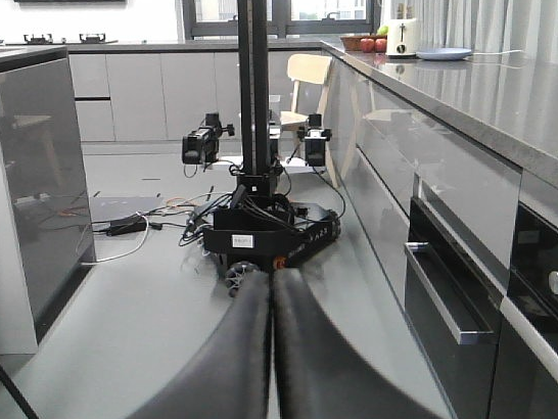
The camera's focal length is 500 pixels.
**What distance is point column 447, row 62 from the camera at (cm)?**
194.9 cm

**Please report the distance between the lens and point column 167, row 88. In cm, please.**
381.9 cm

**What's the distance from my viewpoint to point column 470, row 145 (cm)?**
100.8 cm

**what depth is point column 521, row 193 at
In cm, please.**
81.9 cm

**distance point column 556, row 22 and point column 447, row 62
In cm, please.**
38.4 cm

